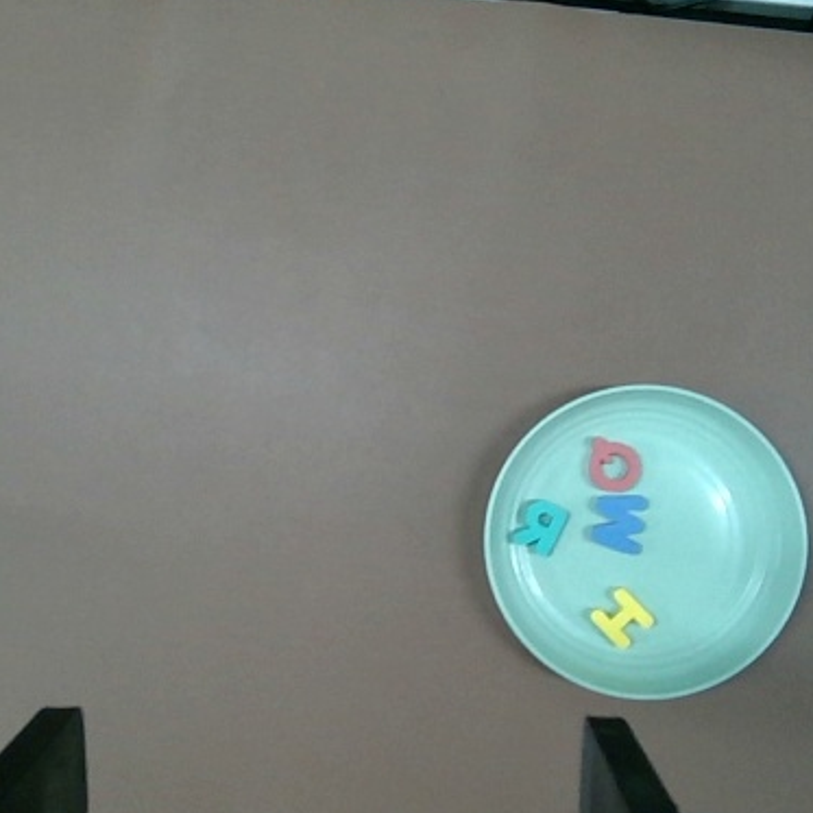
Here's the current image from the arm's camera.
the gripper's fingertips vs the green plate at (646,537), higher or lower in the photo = Lower
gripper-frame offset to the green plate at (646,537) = Right: 18 cm, down: 4 cm, forward: 39 cm
